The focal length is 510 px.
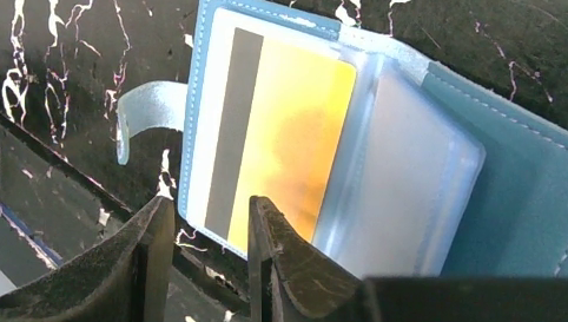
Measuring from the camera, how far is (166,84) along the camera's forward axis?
0.696ft

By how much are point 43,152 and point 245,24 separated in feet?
0.61

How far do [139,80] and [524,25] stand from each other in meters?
0.16

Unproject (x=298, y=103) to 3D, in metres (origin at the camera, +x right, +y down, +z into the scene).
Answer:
(0.004, -0.020, 0.175)

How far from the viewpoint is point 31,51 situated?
27.5 centimetres

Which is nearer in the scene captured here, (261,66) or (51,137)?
(261,66)

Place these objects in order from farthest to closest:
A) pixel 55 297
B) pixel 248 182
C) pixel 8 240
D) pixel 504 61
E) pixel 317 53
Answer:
1. pixel 8 240
2. pixel 248 182
3. pixel 317 53
4. pixel 504 61
5. pixel 55 297

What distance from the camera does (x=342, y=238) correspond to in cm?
18.1

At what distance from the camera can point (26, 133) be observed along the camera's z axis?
30.3 cm

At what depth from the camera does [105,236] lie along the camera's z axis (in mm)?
283

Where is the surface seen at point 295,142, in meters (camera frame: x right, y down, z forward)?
(0.003, -0.007, 0.180)

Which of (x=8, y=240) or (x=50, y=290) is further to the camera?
(x=8, y=240)

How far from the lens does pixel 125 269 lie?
88 mm

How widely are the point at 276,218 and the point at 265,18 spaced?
8.2cm

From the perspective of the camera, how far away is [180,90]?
20.9 cm

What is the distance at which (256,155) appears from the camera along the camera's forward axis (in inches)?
7.49

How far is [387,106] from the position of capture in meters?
0.15

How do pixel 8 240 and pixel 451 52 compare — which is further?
pixel 8 240

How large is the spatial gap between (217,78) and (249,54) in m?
0.02

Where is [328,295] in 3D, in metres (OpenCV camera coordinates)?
(0.006, 0.020, 0.079)

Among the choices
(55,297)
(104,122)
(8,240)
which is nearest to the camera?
(55,297)

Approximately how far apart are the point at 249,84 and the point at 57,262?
210 millimetres

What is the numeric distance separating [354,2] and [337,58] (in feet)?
0.06
